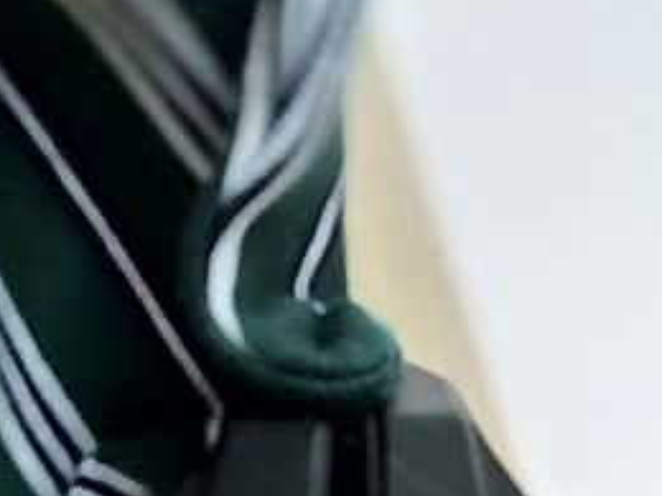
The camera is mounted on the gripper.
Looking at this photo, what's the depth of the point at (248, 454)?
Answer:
0.069 metres
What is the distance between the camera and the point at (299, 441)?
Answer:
0.070 metres
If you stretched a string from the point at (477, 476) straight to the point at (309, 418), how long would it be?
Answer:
0.017 metres
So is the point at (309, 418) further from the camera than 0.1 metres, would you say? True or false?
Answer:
False
